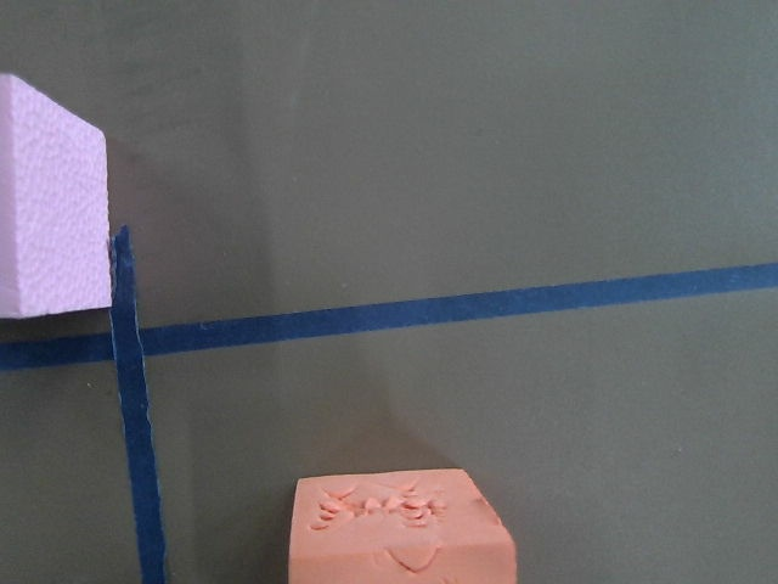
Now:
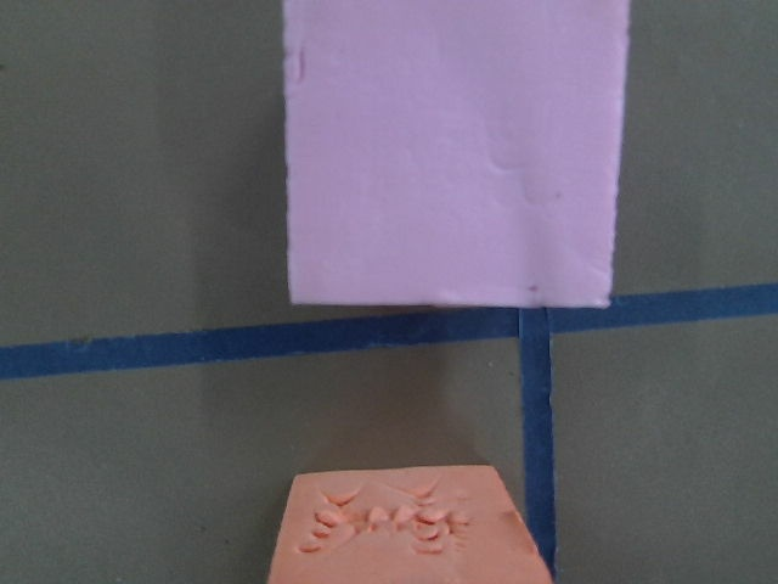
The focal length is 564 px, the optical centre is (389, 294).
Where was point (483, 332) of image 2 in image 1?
[80, 357]
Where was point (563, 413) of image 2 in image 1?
[161, 426]
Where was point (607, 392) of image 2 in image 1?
[200, 406]
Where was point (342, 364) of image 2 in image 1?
out of view
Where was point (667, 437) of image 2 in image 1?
[260, 445]
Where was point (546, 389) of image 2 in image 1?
[143, 406]
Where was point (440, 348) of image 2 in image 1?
[42, 372]
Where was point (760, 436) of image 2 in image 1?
[347, 441]
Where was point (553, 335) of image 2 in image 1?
[145, 357]
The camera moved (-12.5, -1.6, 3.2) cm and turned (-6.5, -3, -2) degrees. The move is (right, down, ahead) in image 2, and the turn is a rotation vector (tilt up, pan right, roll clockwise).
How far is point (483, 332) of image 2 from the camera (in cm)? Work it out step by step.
In image 1: (80, 357)
Lens distortion: small
With the camera's turn undone = (80, 357) rotated by (6.5, 3, 2) degrees = (118, 282)
Shift in x = 118 − 483 = -365 px
Pixels from centre = 118 − 389 = -271 px
Depth = (focal length × move right − pixels from centre × move ahead) ÷ shift = (564 × (-12.5) − (-271) × 3.2) ÷ (-365) = (-7050 − (-867.2)) ÷ (-365) = -6182.8 ÷ (-365) = 16.9 cm
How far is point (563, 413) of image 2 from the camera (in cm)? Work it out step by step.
In image 1: (161, 426)
Lens distortion: small
With the camera's turn undone = (161, 426) rotated by (6.5, 3, 2) degrees = (195, 351)
Shift in x = 195 − 563 = -368 px
Pixels from centre = 195 − 389 = -194 px
Depth = (focal length × move right − pixels from centre × move ahead) ÷ shift = (564 × (-12.5) − (-194) × 3.2) ÷ (-368) = (-7050 − (-620.8)) ÷ (-368) = -6429.2 ÷ (-368) = 17.5 cm
